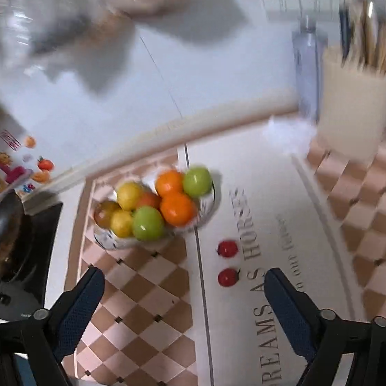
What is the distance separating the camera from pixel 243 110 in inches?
19.40

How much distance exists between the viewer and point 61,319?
6.1cm

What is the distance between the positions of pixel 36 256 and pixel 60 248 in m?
0.113

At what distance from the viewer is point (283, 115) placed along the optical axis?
0.439m

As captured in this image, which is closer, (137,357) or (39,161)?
(137,357)

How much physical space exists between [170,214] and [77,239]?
283 millimetres

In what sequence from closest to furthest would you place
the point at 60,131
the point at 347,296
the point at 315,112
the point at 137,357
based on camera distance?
the point at 347,296
the point at 137,357
the point at 315,112
the point at 60,131

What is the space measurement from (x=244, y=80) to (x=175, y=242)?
0.383 metres

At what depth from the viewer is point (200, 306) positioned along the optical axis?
0.963ft

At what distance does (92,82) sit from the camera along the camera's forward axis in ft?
1.271

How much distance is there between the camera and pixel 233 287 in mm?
295

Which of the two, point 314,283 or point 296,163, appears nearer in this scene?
point 314,283

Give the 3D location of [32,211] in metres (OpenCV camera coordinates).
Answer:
(-0.595, 0.056, 0.630)

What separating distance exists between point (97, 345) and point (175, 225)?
27.8 centimetres

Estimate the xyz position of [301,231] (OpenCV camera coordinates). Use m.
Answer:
(0.173, 0.058, 0.307)

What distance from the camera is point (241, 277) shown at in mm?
300

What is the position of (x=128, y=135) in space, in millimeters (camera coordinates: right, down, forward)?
(-165, -151, 527)

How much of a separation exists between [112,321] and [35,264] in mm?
332

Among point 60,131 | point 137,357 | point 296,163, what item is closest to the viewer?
point 137,357

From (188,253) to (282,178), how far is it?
0.218 m

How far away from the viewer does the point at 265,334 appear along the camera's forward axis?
239 millimetres

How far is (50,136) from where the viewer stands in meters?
0.469

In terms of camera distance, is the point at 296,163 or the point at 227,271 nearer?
the point at 227,271
